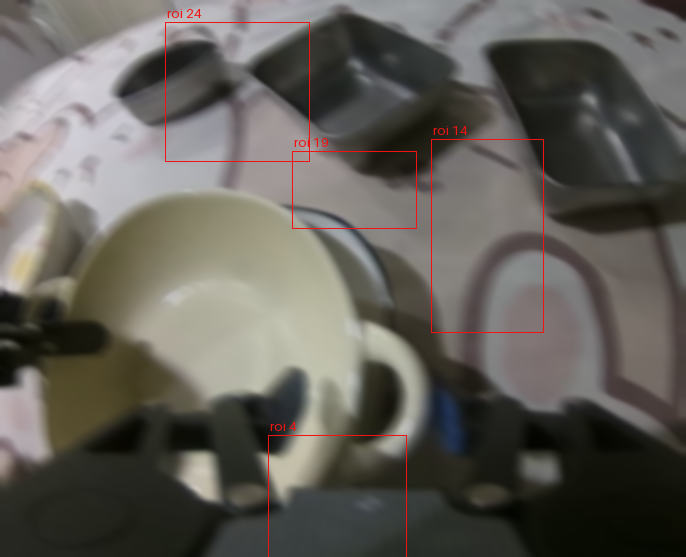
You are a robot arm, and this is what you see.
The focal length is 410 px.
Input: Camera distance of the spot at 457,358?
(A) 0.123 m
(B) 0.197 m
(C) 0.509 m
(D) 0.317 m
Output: B
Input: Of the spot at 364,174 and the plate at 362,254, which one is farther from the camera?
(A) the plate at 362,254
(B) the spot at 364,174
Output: B
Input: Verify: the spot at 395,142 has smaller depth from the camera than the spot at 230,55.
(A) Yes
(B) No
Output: A
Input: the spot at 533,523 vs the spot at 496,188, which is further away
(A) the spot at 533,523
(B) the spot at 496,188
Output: B
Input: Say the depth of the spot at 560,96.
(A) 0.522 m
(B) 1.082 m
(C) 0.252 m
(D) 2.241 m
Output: C
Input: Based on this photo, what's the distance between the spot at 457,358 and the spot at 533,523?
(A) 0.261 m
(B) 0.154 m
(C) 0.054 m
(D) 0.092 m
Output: B
